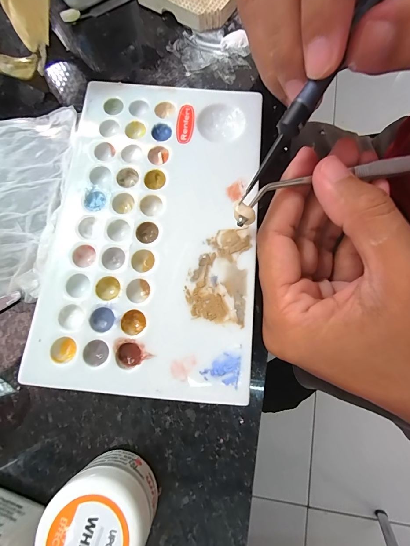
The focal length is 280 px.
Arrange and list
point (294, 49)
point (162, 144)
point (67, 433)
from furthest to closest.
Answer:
1. point (162, 144)
2. point (67, 433)
3. point (294, 49)

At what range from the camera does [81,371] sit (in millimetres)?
118

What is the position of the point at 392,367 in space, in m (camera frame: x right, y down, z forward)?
(0.068, 0.034, 0.099)

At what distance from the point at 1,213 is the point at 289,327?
151 mm

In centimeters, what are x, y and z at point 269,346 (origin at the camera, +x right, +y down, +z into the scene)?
(2.8, 3.2, 11.9)

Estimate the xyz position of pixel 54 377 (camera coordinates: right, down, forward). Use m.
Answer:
(-0.061, 0.042, 0.117)

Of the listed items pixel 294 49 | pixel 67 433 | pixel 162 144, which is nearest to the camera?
pixel 294 49

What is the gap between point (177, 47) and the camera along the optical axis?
17.2cm

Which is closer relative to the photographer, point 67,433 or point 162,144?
point 67,433

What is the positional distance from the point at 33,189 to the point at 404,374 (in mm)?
187

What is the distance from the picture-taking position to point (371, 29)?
91 millimetres

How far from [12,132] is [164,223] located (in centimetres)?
10.6

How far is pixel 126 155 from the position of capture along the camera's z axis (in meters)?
0.143

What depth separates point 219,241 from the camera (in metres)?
0.129

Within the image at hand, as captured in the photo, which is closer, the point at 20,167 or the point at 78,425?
the point at 78,425

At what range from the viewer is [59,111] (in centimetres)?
15.9

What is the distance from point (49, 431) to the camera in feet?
0.402

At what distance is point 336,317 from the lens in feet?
0.351

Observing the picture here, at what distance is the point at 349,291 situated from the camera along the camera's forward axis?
0.112m

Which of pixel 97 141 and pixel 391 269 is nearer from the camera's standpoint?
pixel 391 269

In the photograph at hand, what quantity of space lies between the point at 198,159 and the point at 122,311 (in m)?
0.083

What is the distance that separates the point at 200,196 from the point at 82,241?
5.9 cm

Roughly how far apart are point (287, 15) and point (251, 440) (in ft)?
0.529
